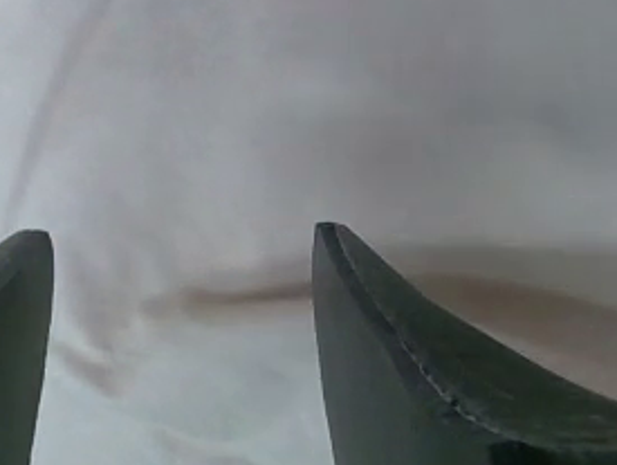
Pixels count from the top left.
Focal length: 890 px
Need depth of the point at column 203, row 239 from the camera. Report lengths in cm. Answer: Approximately 22.2 cm.
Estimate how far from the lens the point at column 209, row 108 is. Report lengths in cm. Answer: Approximately 20.6 cm.
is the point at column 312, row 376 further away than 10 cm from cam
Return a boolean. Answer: True
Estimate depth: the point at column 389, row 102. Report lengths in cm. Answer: 19.2 cm, roughly.
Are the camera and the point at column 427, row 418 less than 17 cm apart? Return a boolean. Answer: True
